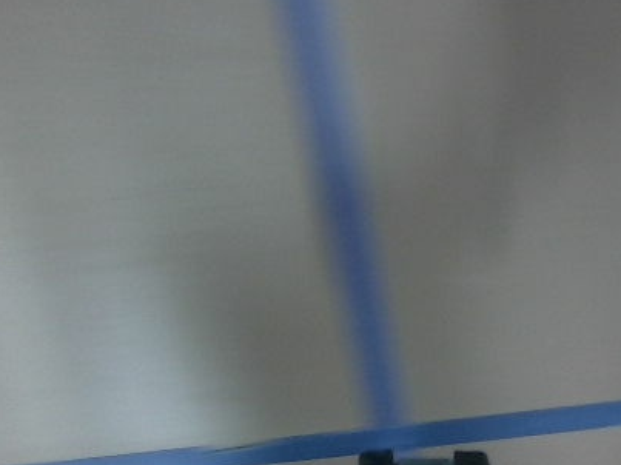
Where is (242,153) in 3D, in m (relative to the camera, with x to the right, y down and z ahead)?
(-0.021, -0.025, 0.228)

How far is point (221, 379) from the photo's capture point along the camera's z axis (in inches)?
9.87

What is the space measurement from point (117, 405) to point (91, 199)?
74mm

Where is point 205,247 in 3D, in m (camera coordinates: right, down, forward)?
(-0.034, 0.005, 0.237)

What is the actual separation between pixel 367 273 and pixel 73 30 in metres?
0.118

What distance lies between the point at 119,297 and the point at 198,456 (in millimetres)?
65

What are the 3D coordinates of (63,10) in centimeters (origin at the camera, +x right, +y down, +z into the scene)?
(-7.3, -6.6, 21.9)

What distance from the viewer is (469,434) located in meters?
0.251

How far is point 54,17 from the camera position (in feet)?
0.720

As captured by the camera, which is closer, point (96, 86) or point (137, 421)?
point (96, 86)

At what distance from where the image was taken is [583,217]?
0.747ft

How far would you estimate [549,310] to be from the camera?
23.7cm

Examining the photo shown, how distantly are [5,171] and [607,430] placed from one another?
22.3 centimetres

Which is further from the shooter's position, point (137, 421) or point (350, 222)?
point (137, 421)

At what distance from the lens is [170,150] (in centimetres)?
22.9

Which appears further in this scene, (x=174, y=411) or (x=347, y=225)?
(x=174, y=411)

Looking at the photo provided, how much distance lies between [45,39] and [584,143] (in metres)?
0.169

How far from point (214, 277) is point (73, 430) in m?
0.078

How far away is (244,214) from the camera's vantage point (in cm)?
23.4

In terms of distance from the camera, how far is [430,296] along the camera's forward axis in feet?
0.781

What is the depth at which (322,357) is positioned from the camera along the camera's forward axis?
24.6 centimetres
